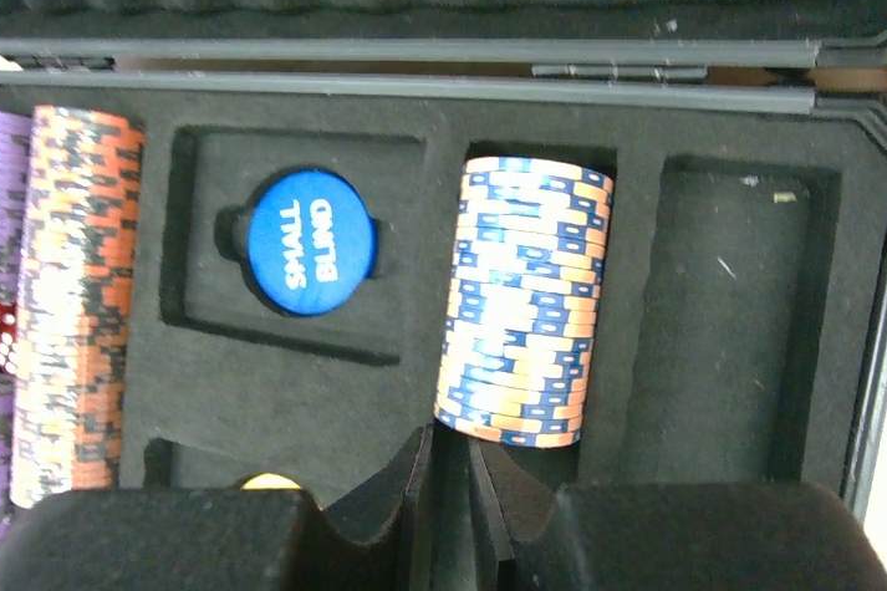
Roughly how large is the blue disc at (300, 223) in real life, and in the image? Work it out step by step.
True span ≈ 4.8 cm
Endpoints: (279, 180), (341, 303)
Span in the image = √((341 − 279)² + (303 − 180)²) = 138 px
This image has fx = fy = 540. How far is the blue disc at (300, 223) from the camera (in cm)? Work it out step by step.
Depth = focal length × true span / span in the image = 540 × 4.8 / 138 = 18.8 cm
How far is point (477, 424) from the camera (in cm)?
12.8
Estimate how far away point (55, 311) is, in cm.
17.5
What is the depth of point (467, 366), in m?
0.13
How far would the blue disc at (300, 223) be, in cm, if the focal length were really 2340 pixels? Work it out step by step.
Depth = focal length × true span / span in the image = 2340 × 4.8 / 138 = 81.4 cm
